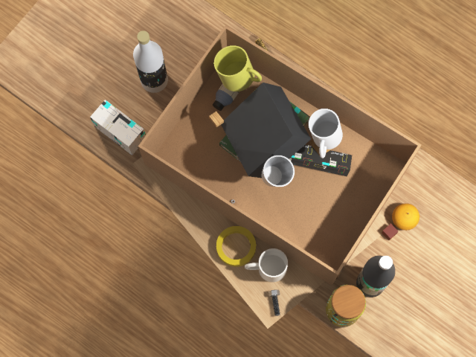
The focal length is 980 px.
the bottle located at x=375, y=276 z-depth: 236 cm
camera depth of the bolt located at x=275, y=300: 255 cm
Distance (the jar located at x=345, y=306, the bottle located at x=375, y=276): 11 cm
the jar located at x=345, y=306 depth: 241 cm
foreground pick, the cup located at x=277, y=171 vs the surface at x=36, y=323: the cup located at x=277, y=171
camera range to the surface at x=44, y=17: 279 cm
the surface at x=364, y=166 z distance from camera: 266 cm
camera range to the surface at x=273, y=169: 253 cm
